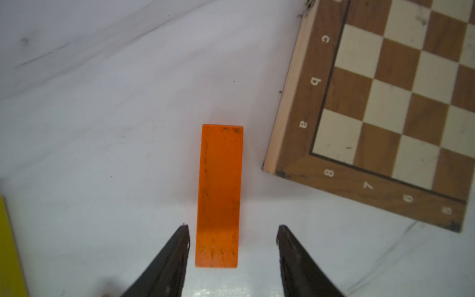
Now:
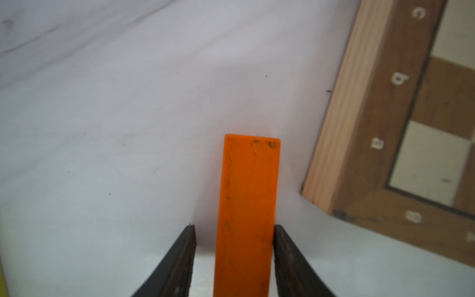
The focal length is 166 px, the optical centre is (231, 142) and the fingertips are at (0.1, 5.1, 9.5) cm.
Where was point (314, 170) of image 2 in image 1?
[270, 149]
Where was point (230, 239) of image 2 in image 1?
[208, 202]
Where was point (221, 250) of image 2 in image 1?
[201, 211]
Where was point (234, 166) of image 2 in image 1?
[210, 146]
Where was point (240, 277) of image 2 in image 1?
[216, 230]
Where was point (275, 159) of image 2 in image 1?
[239, 141]
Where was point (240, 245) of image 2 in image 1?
[216, 205]
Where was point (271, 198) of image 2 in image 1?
[238, 170]
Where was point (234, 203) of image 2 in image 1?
[210, 175]
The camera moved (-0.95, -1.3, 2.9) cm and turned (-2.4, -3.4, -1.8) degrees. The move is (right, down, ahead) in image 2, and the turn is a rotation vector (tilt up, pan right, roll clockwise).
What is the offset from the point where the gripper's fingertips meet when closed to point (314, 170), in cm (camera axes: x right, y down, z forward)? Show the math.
Same point in image 1: (270, 149)
Lens distortion: small
Corrected for the turn = (270, 149) rotated by (2.4, 3.4, 1.8) degrees = (280, 143)
Disparity in x = 280 - 314 = -34 px
Pixels from centre = 280 - 231 = 49 px
Depth = (focal length * move right - pixels from centre * move ahead) / disparity = (166 * (-0.95) - 49 * 2.9) / (-34) = (-157.7 - 142.1) / (-34) = -299.8 / (-34) = 8.8 cm
Right of the camera = (x - centre x) * depth / focal length = (314 - 231) * 8.8 / 166 = 4.4 cm
Down from the camera = (y - centre y) * depth / focal length = (170 - 142) * 8.8 / 166 = 1.5 cm
Offset = (right, down, depth) - fingertips = (4.4, 1.5, 8.8) - (0.1, 5.1, 9.5) = (4.3, -3.6, -0.7) cm
Between the fingers? no
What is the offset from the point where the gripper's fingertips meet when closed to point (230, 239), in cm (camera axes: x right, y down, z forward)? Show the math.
Same point in image 1: (208, 202)
Lens distortion: small
Corrected for the turn = (208, 202) rotated by (2.4, 3.4, 1.8) degrees = (216, 193)
Disparity in y = 193 - 239 = -46 px
Pixels from centre = 193 - 142 = 51 px
Depth = (focal length * move down - pixels from centre * move ahead) / disparity = (166 * (-1.3) - 51 * 2.9) / (-46) = (-215.8 - 147.9) / (-46) = -363.7 / (-46) = 7.9 cm
Right of the camera: about 0.0 cm
Down from the camera: about 4.3 cm
Offset = (right, down, depth) - fingertips = (0.0, 4.3, 7.9) - (0.1, 5.1, 9.5) = (-0.1, -0.8, -1.6) cm
Between the fingers? maybe
